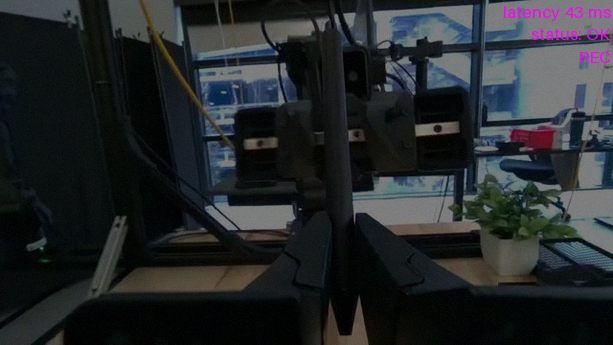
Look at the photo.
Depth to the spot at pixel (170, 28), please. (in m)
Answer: 2.86
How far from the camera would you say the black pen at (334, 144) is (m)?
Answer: 0.11
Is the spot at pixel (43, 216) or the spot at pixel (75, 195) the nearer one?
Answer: spot at pixel (43, 216)
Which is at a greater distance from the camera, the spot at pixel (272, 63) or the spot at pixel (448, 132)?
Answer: spot at pixel (272, 63)
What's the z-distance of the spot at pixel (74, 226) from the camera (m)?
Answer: 2.11
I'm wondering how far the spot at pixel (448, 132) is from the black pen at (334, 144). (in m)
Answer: 0.17
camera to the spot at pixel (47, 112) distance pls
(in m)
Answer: 1.94
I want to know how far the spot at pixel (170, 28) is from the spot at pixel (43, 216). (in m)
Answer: 2.72
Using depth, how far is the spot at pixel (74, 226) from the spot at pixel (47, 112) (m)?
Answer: 0.77
